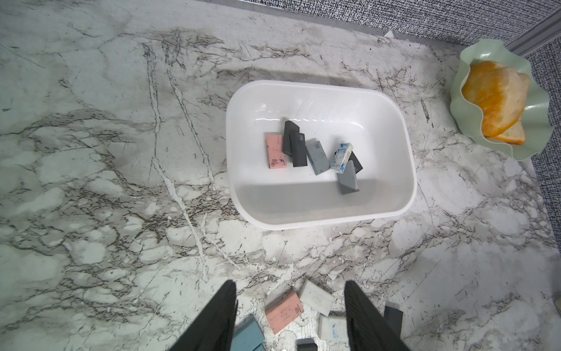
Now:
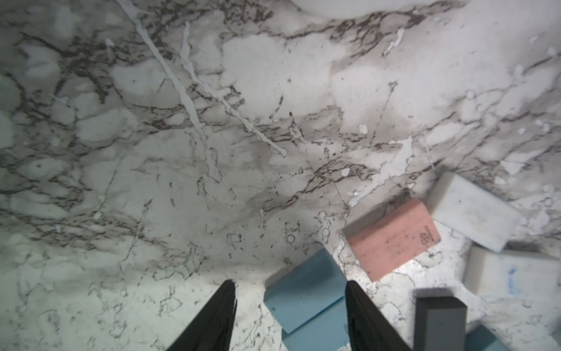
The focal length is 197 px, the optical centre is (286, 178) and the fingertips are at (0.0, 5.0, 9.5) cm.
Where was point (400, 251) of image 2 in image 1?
[287, 317]
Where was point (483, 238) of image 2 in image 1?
[320, 309]
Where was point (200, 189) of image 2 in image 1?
[196, 286]
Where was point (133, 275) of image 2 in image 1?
[145, 339]
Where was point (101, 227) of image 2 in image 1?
[135, 308]
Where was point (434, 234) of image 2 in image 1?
[300, 308]
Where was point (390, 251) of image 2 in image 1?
[282, 317]
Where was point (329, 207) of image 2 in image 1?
[257, 295]
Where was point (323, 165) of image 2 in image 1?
[256, 275]
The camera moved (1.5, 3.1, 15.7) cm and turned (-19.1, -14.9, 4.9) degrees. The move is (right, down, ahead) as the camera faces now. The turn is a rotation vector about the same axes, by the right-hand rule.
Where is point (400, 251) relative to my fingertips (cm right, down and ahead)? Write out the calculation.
Match in image 1: (287, 317)
Lens distortion: small
With the camera's turn undone = (287, 317) rotated by (19.1, 14.9, -4.9) degrees = (344, 236)
Disparity in x = 344 - 400 = -56 px
Pixels from centre = 344 - 286 = 58 px
Depth = (focal length · move right - pixels from centre · move ahead) / disparity = (197 · 1.5 - 58 · 15.7) / (-56) = (295.5 - 910.6) / (-56) = -615.1 / (-56) = 11.0 cm
Right of the camera ≈ 6.4 cm
Down from the camera ≈ 3.8 cm
Offset = (right, down, depth) - fingertips = (6.4, 3.8, 11.0) - (0.0, 5.0, 9.5) = (6.4, -1.2, 1.5) cm
Between the fingers? no
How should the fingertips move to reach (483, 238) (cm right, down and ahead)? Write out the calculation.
Match in image 1: (320, 309)
Lens distortion: small
With the camera's turn undone = (320, 309) rotated by (19.1, 14.9, -4.9) degrees = (375, 230)
Disparity in x = 375 - 483 = -108 px
Pixels from centre = 375 - 286 = 89 px
Depth = (focal length · move right - pixels from centre · move ahead) / disparity = (197 · 1.5 - 89 · 15.7) / (-108) = (295.5 - 1397.3) / (-108) = -1101.8 / (-108) = 10.2 cm
Right of the camera ≈ 10.2 cm
Down from the camera ≈ 2.9 cm
Offset = (right, down, depth) - fingertips = (10.2, 2.9, 10.2) - (0.0, 5.0, 9.5) = (10.2, -2.1, 0.7) cm
Between the fingers? no
